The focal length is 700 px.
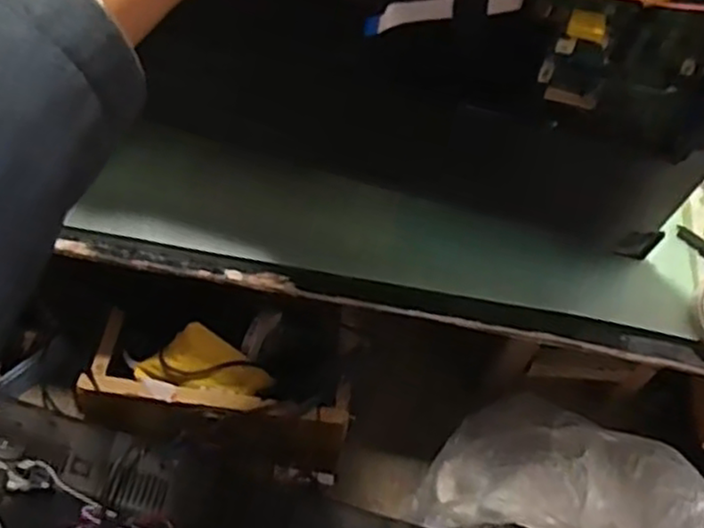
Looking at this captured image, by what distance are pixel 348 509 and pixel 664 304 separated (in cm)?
36.4

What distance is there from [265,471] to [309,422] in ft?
0.269

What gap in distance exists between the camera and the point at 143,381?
2.419 feet

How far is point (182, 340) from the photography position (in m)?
0.739

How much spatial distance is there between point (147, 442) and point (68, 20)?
0.616 m

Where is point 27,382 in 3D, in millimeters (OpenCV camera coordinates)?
(-380, 130, 826)

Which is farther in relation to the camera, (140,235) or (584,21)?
(140,235)

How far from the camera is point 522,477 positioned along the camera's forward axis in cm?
71.1

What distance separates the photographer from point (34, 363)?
2.679 ft

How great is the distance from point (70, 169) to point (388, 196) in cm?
45.0

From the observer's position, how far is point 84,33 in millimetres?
215

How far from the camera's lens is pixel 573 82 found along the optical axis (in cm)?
41.4

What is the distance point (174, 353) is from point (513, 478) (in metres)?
0.354

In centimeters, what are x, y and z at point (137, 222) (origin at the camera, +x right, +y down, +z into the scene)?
(-20.1, -4.3, 64.1)

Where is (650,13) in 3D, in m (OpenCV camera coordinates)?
(0.151, -0.129, 0.348)

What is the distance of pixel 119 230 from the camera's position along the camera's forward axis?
0.637 m

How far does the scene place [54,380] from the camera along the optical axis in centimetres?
85.2

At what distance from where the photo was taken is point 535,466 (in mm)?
706

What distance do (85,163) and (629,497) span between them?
22.62 inches
